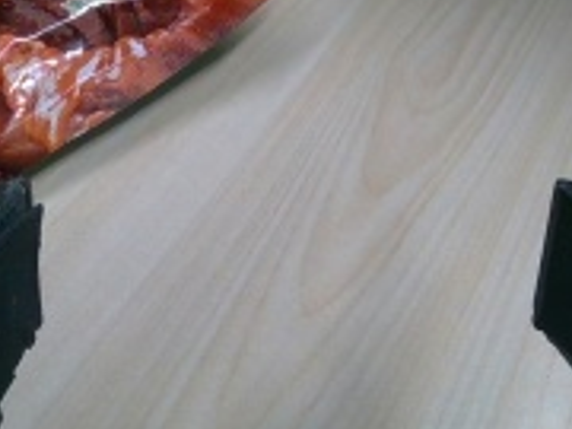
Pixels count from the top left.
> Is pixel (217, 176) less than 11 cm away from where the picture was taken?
No.
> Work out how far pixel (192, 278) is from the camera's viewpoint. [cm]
~17.4 cm.
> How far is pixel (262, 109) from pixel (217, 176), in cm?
~3.0 cm.
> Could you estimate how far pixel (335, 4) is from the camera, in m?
~0.247 m.
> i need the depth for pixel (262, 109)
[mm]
~212 mm.
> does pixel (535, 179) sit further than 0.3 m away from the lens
No.
